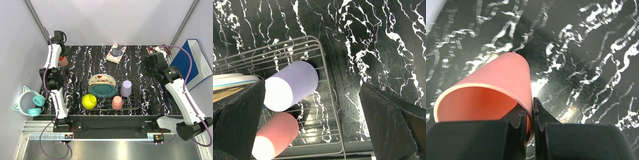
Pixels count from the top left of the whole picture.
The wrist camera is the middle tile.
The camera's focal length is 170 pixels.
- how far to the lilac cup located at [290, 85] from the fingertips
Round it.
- Approximately 13 cm
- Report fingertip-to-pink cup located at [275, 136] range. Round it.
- Approximately 23 cm
